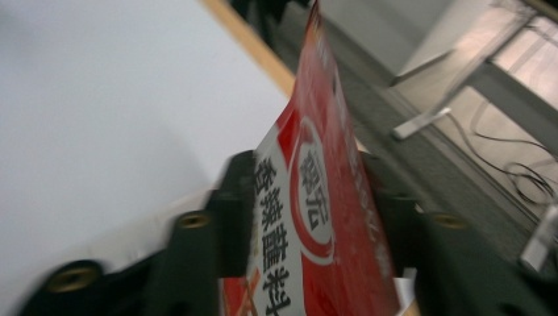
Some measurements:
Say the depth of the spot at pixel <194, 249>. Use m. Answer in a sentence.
I'd say 0.06 m.
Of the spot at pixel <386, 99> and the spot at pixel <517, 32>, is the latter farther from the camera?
no
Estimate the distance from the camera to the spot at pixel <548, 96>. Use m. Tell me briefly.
1.91 m.
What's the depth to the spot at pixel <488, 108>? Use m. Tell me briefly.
Depth: 1.84 m.
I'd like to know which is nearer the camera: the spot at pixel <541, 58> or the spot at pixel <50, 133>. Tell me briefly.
The spot at pixel <50, 133>, by the look of it.
